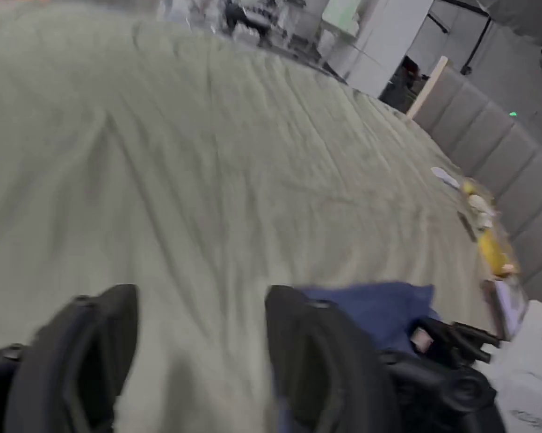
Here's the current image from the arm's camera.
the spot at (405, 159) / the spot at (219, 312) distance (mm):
650
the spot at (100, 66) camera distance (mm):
308
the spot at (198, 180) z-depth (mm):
253
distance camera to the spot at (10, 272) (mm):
112
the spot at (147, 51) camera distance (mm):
413
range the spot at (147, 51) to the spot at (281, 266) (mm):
475
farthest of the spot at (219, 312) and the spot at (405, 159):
spot at (405, 159)
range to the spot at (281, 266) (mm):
238
